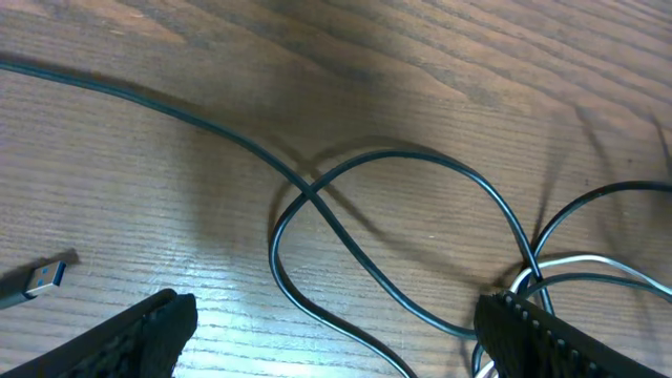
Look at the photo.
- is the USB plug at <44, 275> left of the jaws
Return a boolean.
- True
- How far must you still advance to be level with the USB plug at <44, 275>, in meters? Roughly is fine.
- 0.05 m
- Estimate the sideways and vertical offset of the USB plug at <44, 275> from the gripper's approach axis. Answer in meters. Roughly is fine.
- Left 0.14 m, down 0.03 m
